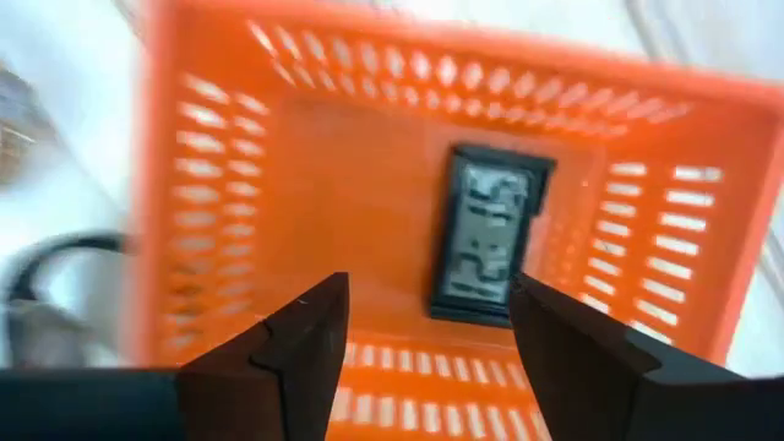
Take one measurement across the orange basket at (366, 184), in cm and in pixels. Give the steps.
Physical span ≈ 15.2 cm
Edges: (142, 215), (761, 231)
Apparent span = √((761 - 142)² + (231 - 215)²) = 619 px
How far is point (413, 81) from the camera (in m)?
0.11
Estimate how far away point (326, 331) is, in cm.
8.3
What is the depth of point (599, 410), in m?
0.07
